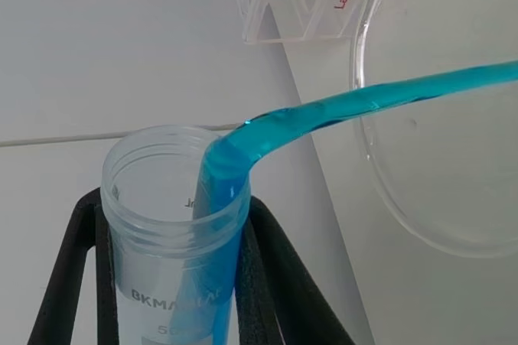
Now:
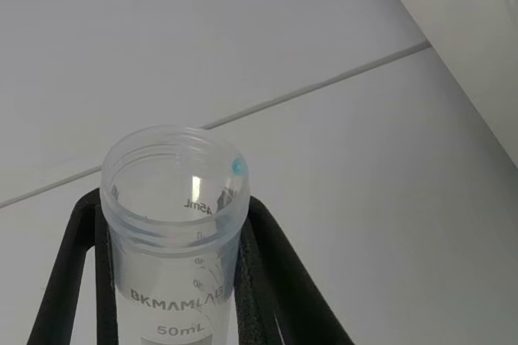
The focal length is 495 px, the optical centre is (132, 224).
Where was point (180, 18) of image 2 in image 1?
[102, 26]
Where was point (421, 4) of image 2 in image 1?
[307, 85]
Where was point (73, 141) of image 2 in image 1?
out of view
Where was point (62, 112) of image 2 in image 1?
out of view
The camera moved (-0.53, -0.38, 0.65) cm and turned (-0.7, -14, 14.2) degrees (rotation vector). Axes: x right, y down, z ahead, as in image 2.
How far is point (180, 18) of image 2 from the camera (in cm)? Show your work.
Same point in image 1: (102, 26)
Lens distortion: small
Without the rotation = (102, 26) rotated by (0.7, 14, -14.2) degrees = (174, 17)
Shift in x = 174 - 180 = -6 px, too small to triangulate
Depth by eye: about 44.9 cm
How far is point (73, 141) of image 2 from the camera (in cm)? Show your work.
Same point in image 1: out of view, so can't triangulate
Depth by eye: about 43.9 cm
